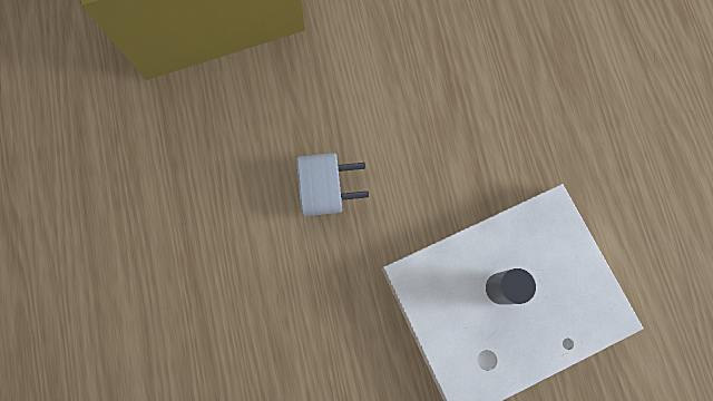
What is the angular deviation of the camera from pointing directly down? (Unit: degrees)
12

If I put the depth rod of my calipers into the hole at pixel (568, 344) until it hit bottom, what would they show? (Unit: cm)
0.4

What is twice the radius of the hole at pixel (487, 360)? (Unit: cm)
1.2

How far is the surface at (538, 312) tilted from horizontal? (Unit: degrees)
0

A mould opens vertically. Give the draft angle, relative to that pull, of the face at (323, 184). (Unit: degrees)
90

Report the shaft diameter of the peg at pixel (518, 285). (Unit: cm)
1.9

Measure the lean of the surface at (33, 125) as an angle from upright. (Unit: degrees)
90

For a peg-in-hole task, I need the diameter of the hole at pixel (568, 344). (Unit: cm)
0.7

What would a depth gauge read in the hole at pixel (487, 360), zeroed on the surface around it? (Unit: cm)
0.4

